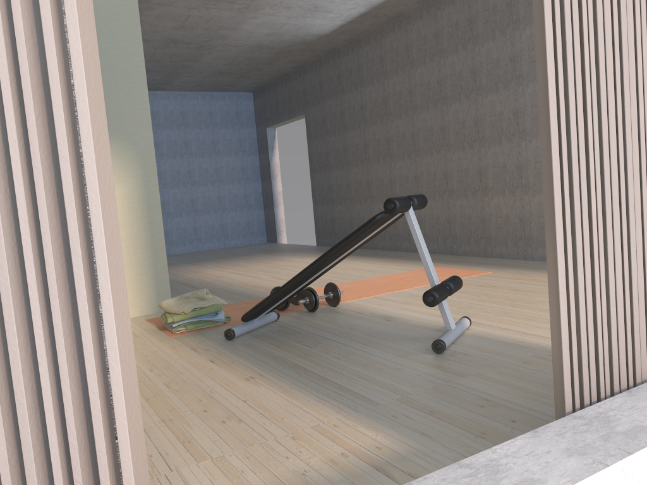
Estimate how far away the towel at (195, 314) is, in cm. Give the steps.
Endpoints: (161, 317), (222, 308)
True span ≈ 40.9 cm
Span in pixels = √((222 - 161)² + (317 - 308)²) = 62 px
Focal length ≈ 560 px
Distance from the camera = focal length × true span / span in pixels = 560 × 40.9 / 62 = 369.4 cm
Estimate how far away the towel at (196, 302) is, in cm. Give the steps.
Endpoints: (158, 304), (225, 301)
True span ≈ 44.7 cm
Span in pixels = √((225 - 158)² + (304 - 301)²) = 67 px
Distance from the camera = focal length × true span / span in pixels = 560 × 44.7 / 67 = 373.6 cm
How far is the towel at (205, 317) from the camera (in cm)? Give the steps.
Endpoints: (167, 325), (223, 312)
True span ≈ 38.8 cm
Span in pixels = √((223 - 167)² + (325 - 312)²) = 57 px
Distance from the camera = focal length × true span / span in pixels = 560 × 38.8 / 57 = 381.2 cm
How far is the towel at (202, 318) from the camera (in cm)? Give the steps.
Endpoints: (167, 327), (224, 313)
True span ≈ 39.1 cm
Span in pixels = √((224 - 167)² + (327 - 313)²) = 59 px
Distance from the camera = focal length × true span / span in pixels = 560 × 39.1 / 59 = 371.1 cm
